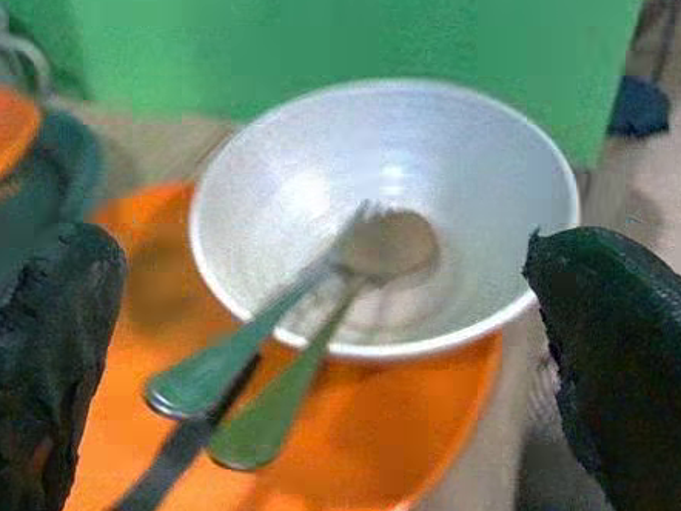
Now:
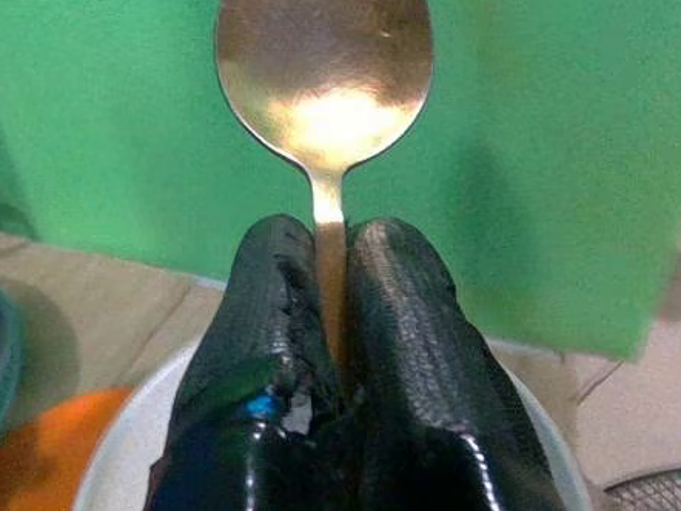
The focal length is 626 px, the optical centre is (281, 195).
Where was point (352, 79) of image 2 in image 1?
out of view
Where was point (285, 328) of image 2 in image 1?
on the gripper
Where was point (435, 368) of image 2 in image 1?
on the gripper
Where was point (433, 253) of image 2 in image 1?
on the gripper
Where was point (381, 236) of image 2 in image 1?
on the gripper
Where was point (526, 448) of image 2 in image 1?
on the gripper
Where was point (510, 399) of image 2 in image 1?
on the gripper
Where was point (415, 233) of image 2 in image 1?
on the gripper
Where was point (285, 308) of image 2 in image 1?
on the gripper
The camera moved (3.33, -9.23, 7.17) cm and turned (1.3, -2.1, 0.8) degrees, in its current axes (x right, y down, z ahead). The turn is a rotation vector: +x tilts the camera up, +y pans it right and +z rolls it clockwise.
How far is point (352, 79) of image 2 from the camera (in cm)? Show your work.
Match in image 1: out of view, so can't triangulate
Estimated depth ≈ 11.8 cm
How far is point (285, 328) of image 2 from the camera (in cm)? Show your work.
Match in image 1: it moves with the camera, so can't triangulate
Estimated depth ≈ 6.9 cm
